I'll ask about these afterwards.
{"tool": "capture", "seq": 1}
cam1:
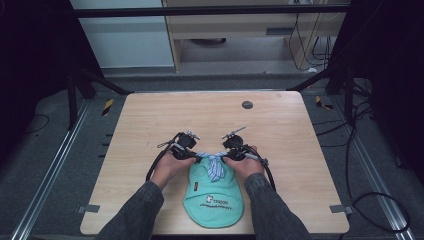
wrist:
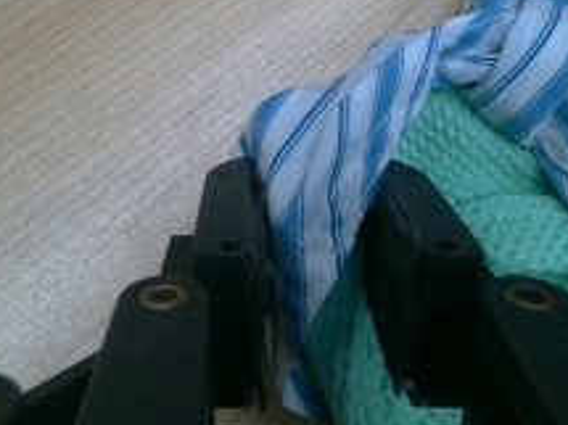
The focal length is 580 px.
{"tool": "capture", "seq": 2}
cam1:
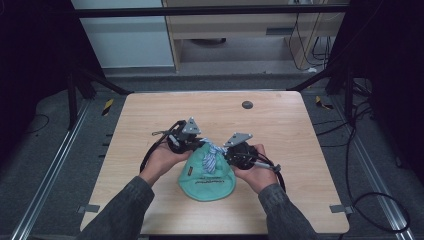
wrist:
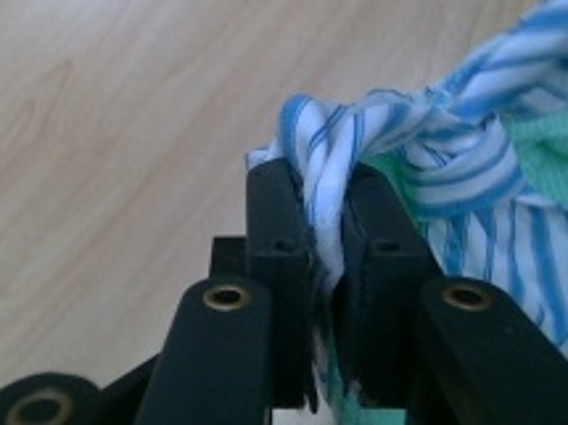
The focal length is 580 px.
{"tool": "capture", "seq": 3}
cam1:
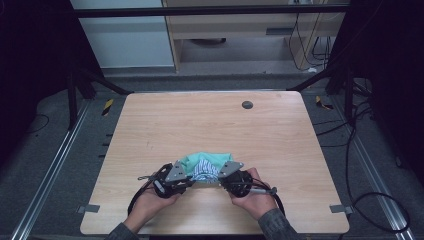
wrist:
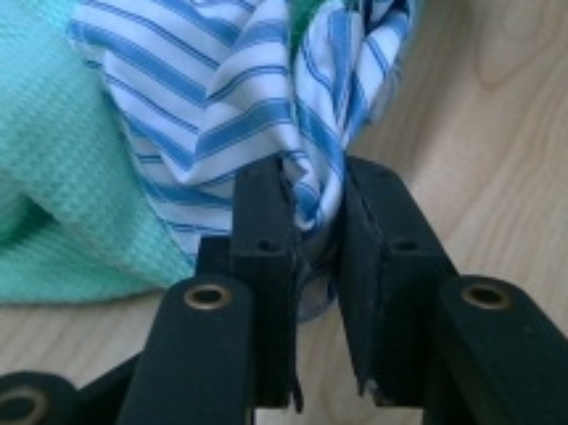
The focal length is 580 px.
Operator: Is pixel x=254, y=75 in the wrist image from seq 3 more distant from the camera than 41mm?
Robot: yes
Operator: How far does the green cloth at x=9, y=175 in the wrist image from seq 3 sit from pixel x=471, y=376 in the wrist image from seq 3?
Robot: ~100mm
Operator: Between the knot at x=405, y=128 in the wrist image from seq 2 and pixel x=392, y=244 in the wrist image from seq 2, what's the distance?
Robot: ~29mm
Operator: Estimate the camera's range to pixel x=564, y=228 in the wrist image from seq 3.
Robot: ~144mm
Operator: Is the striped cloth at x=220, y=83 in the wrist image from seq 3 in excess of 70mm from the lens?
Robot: yes
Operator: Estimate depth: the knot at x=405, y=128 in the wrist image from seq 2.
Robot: ~99mm
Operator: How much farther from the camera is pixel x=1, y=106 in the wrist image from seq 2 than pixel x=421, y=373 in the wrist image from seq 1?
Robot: 180mm
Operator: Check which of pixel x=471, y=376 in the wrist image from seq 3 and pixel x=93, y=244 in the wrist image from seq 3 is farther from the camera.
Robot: pixel x=93, y=244 in the wrist image from seq 3
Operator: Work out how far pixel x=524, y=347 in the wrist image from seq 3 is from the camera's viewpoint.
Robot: ~63mm
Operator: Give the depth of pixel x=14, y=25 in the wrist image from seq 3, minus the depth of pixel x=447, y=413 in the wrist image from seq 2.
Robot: 61mm
